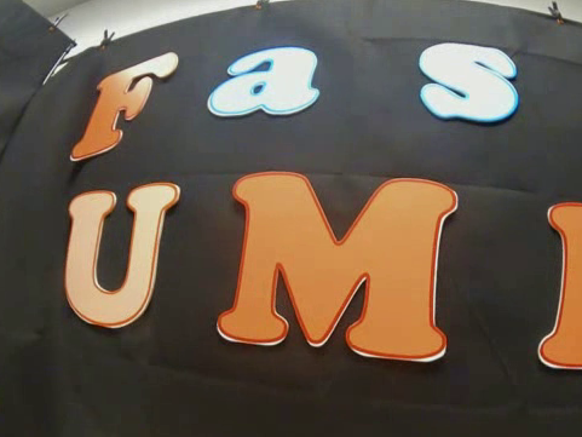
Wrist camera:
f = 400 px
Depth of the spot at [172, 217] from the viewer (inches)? 24.6 inches.
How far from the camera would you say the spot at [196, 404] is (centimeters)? 51.2 centimeters.
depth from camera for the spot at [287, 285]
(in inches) 20.6 inches.
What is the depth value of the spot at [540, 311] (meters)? 0.427 meters.
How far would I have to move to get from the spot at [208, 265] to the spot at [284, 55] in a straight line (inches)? 19.6 inches.
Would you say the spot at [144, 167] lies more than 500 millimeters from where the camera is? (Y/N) Y.
